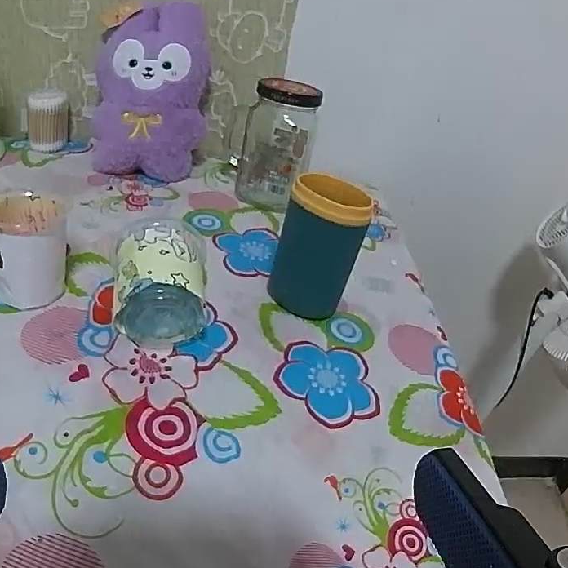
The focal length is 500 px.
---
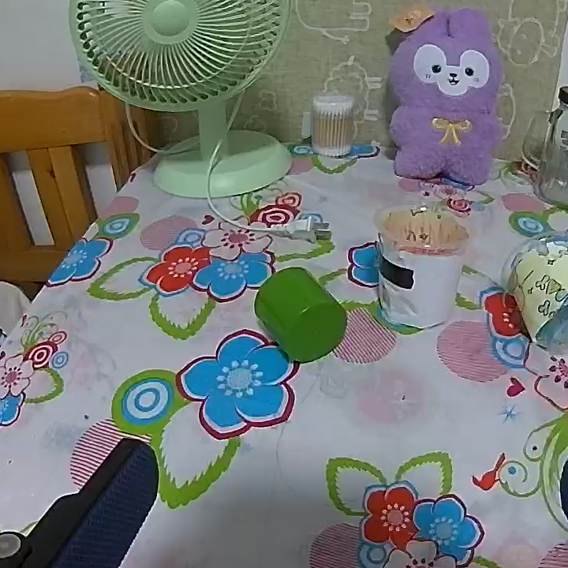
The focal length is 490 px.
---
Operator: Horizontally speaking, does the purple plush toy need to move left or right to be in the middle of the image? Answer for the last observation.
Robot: left
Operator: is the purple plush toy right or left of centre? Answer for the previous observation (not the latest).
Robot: left
